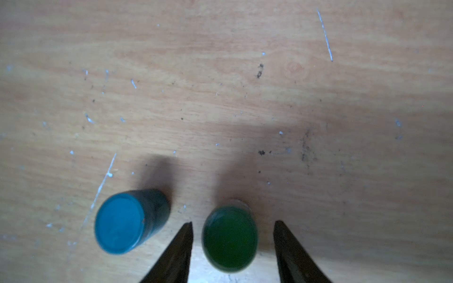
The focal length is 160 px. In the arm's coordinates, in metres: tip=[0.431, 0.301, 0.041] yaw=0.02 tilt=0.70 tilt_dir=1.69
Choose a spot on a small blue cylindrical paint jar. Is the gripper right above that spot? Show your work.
Small blue cylindrical paint jar: pixel (134, 213)
Where the gripper would land: (230, 230)
Offset right in the image ≈ -0.056 m
Offset up in the image ≈ 0.008 m
Image right, in the arm's axes = (cos(yaw), sin(yaw)) = (cos(0.02), sin(0.02)) = (1.000, 0.020)
Image up, in the arm's axes = (-sin(yaw), cos(yaw)) = (-0.020, 1.000)
Move = offset right · image right + offset up · image up = -0.056 · (1.000, 0.020) + 0.008 · (-0.020, 1.000) = (-0.056, 0.007) m
New position = tip + move = (0.431, 0.301) + (-0.056, 0.007) = (0.375, 0.308) m
Length of the move = √((-0.056)² + 0.007²) = 0.056 m
Lined up (within 0.02 m)? 0.056 ≥ 0.02, so no
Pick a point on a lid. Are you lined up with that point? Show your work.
Lid: pixel (120, 217)
Where the gripper would land: (230, 230)
Offset right in the image ≈ -0.065 m
Offset up in the image ≈ 0.006 m
Image right, in the arm's axes = (cos(yaw), sin(yaw)) = (cos(0.02), sin(0.02)) = (1.000, 0.020)
Image up, in the arm's axes = (-sin(yaw), cos(yaw)) = (-0.020, 1.000)
Move = offset right · image right + offset up · image up = -0.065 · (1.000, 0.020) + 0.006 · (-0.020, 1.000) = (-0.065, 0.005) m
New position = tip + move = (0.431, 0.301) + (-0.065, 0.005) = (0.366, 0.306) m
Length of the move = √((-0.065)² + 0.005²) = 0.065 m
Lined up (within 0.02 m)? 0.065 ≥ 0.02, so no
